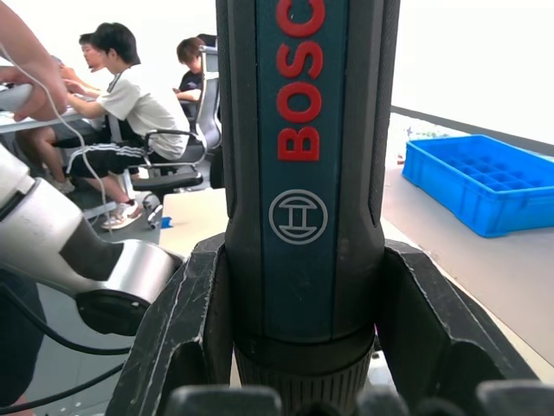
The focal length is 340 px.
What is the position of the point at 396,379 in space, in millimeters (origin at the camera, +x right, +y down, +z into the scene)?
(26, 39, 75)

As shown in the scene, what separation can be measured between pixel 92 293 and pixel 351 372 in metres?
0.230

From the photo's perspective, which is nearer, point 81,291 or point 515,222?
point 81,291

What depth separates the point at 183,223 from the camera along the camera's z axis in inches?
24.59

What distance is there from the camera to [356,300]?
74 mm

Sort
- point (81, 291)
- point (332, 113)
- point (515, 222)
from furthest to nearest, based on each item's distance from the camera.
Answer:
point (515, 222)
point (81, 291)
point (332, 113)

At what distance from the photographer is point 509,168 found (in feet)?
2.253

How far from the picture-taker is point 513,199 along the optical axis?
1.721ft

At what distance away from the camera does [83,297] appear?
25.2cm

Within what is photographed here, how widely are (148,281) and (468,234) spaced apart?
51.4 centimetres

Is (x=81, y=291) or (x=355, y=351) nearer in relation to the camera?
(x=355, y=351)

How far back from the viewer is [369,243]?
0.233 ft

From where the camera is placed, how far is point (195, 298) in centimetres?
6.2

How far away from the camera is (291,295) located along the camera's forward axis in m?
0.073

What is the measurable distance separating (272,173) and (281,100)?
13mm

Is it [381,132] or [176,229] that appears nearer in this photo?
[381,132]

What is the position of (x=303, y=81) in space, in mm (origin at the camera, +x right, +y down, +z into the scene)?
(5, -22, 60)

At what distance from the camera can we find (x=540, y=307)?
41.2 centimetres

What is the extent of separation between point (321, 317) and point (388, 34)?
57 mm

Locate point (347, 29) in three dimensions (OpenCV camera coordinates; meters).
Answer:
(0.012, -0.030, 0.057)

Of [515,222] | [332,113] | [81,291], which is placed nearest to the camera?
[332,113]

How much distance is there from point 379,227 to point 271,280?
0.084 feet

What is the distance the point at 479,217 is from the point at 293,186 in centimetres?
58.8
